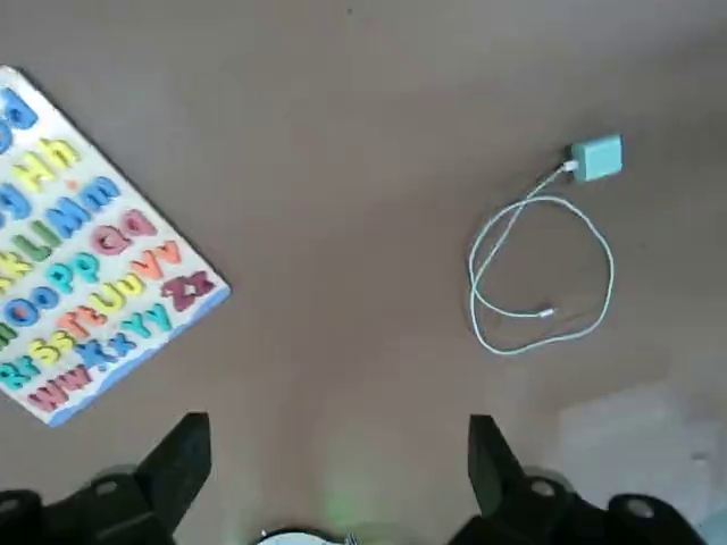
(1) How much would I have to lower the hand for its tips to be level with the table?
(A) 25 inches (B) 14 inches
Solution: B
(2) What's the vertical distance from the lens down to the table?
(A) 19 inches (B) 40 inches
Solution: A
